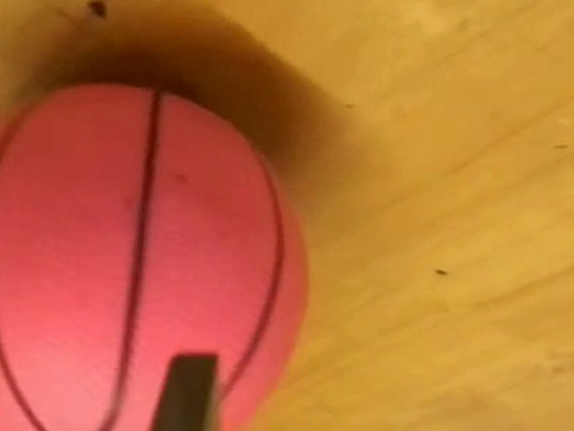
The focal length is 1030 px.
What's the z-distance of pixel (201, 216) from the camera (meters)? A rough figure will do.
0.27
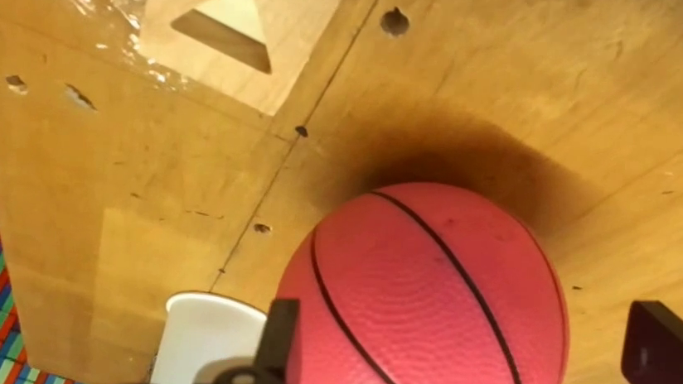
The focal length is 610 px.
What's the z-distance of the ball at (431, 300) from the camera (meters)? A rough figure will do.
0.19
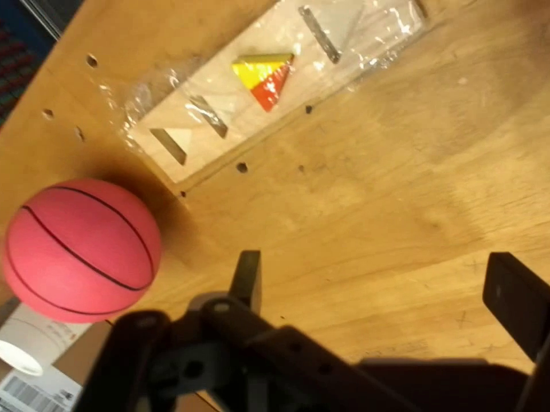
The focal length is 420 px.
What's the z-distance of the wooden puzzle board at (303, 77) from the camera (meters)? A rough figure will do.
0.25
